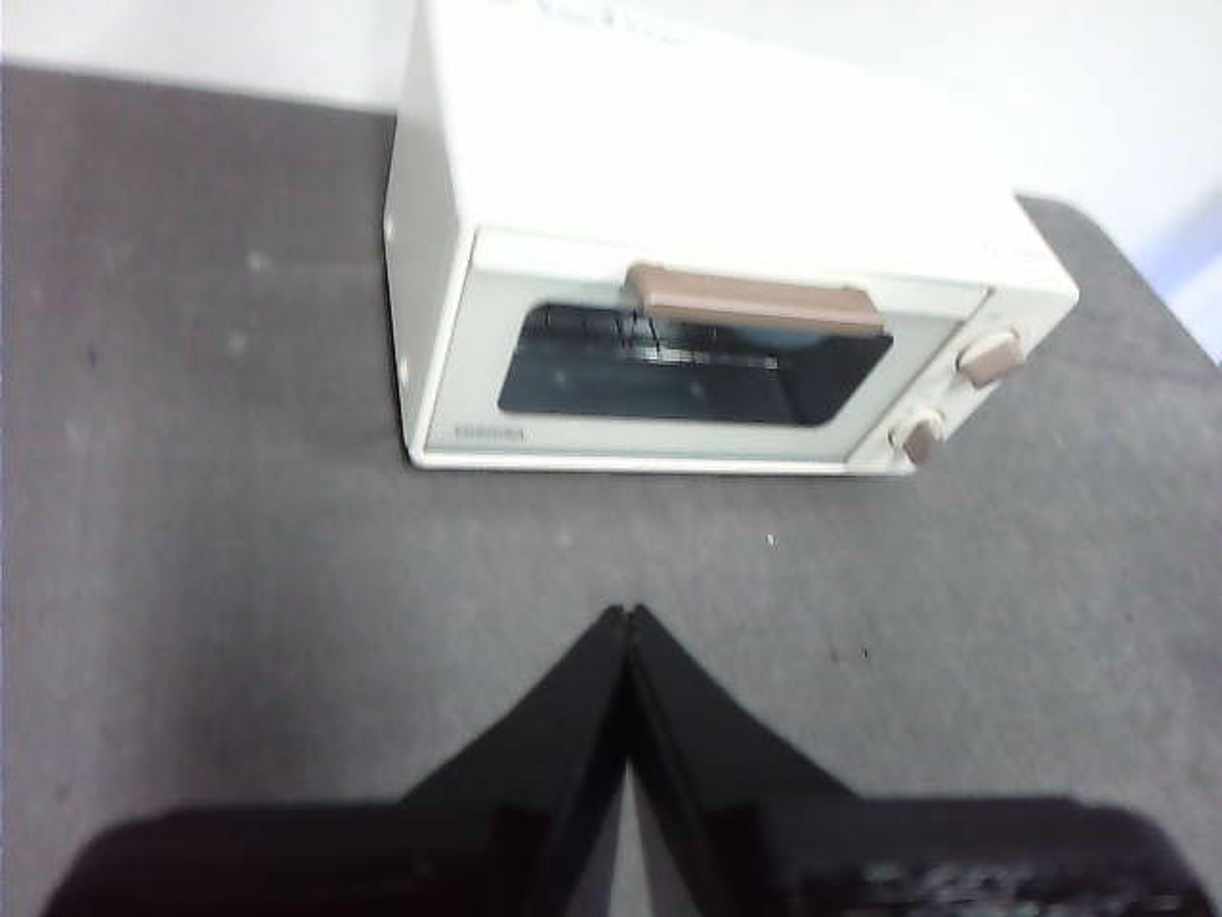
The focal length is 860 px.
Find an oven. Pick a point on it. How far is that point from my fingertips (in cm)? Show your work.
Where the fingertips would meet: pixel (632, 668), depth ≈ 12.3 cm
Oven: pixel (705, 289), depth ≈ 40.9 cm
Ahead = object depth - fingertip depth = 40.9 - 12.3 = 28.6 cm
Right of the fingertips ≈ 3.7 cm
Down from the fingertips ≈ -11.0 cm
Straight-line distance = sqrt(ahead^2 + right^2 + down^2) = sqrt(28.6^2 + 3.7^2 + (-11.0)^2) = 30.9 cm
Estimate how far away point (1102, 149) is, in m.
0.94
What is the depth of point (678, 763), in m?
0.09
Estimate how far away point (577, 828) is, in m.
0.09
